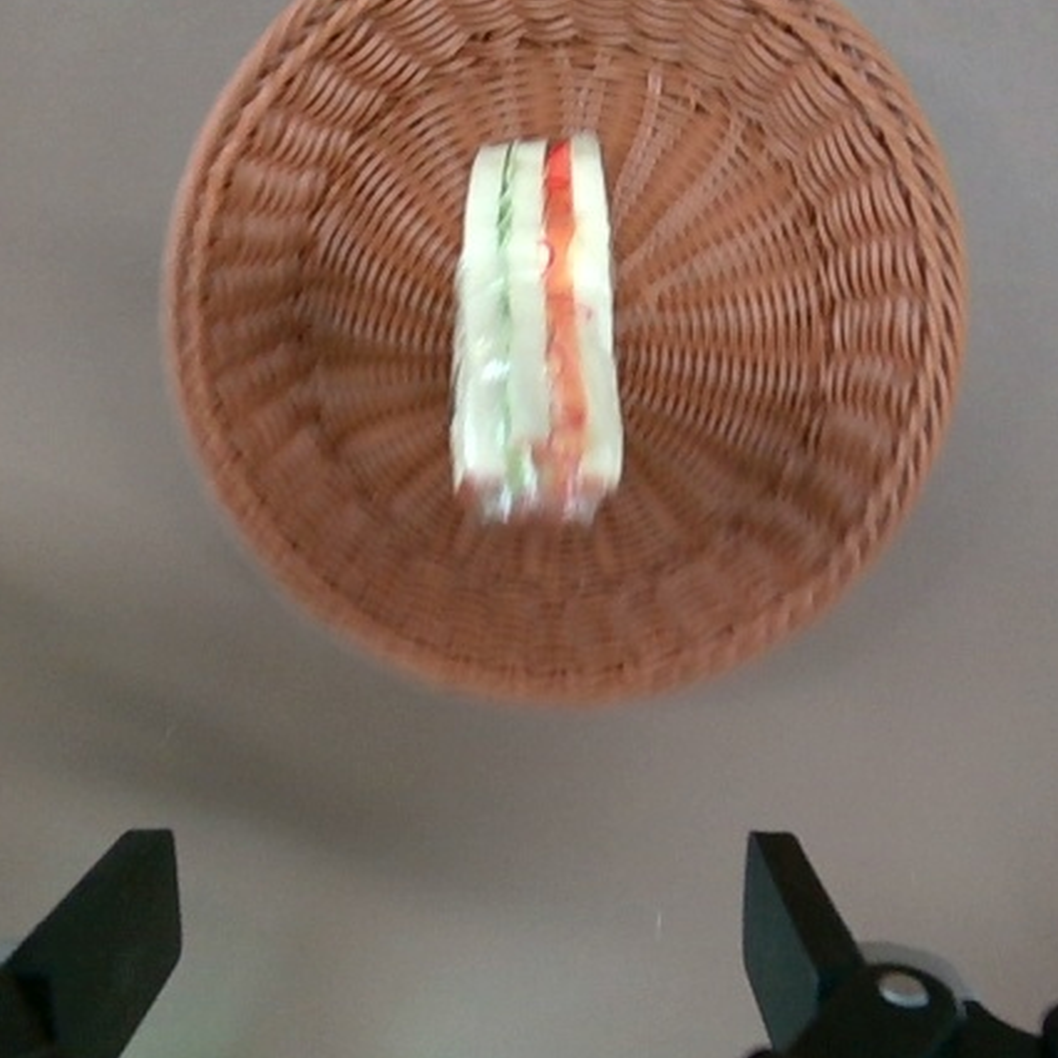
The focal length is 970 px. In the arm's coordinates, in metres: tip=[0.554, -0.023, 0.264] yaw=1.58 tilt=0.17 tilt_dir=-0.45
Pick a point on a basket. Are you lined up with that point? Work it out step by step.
Basket: at (786, 224)
Spot straight below the gripper: (556, 460)
Error right in the picture: about 0.091 m
Error up in the picture: about 0.099 m
Picture right, in the arm's axes = (cos(yaw), sin(yaw)) = (cos(1.58), sin(1.58)) = (-0.009, 1.000)
Picture up, in the arm's axes = (-sin(yaw), cos(yaw)) = (-1.000, -0.009)
Move = error right * picture right + error up * picture up = 0.091 * (-0.009, 1.000) + 0.099 * (-1.000, -0.009) = (-0.100, 0.090) m
Target = tip + move = (0.554, -0.023) + (-0.100, 0.090) = (0.454, 0.067) m
Length of the move = sqrt((-0.100)^2 + 0.090^2) = 0.135 m
Lined up (within 0.02 m)? 0.135 >= 0.02, so no
